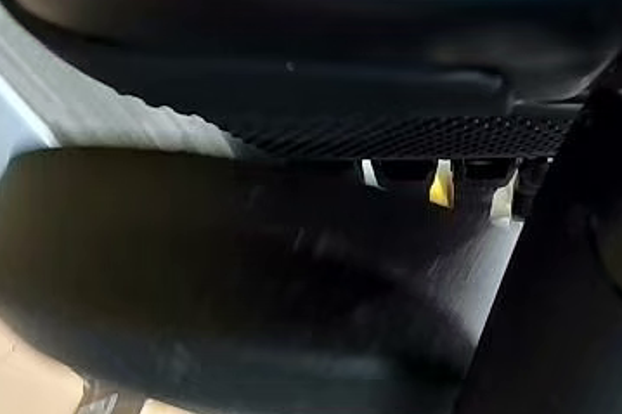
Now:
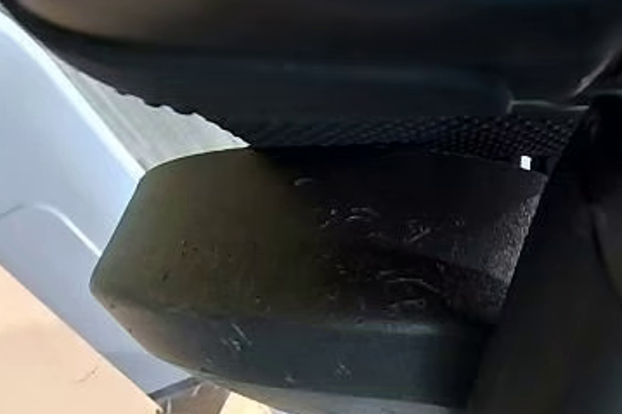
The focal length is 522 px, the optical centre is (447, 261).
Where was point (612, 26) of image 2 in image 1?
on the gripper
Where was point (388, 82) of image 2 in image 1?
on the gripper
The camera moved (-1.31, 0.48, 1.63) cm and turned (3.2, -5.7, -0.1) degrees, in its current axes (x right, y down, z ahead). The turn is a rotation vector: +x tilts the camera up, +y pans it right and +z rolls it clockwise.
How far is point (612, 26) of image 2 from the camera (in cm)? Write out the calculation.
In image 1: it moves with the camera, so can't triangulate
Depth by eye: about 6.1 cm
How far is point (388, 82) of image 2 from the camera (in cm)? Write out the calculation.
In image 1: it moves with the camera, so can't triangulate
Depth by eye: about 6.8 cm
